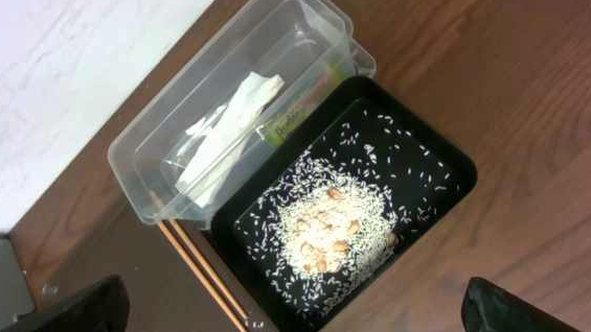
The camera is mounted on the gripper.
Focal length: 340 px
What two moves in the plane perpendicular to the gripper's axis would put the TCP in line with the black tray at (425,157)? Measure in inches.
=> right: 6.0 in, down: 2.5 in
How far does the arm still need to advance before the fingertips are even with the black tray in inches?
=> about 11.5 in
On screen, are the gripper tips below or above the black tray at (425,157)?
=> below
